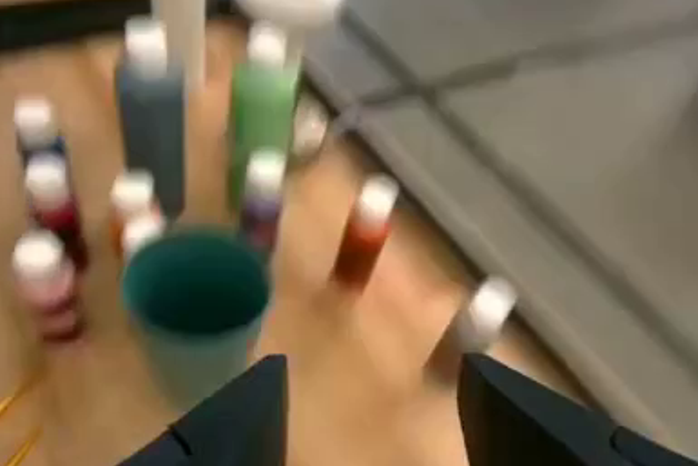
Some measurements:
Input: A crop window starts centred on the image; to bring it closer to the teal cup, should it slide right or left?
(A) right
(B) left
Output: B
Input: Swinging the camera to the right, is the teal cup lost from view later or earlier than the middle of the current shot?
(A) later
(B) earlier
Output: B
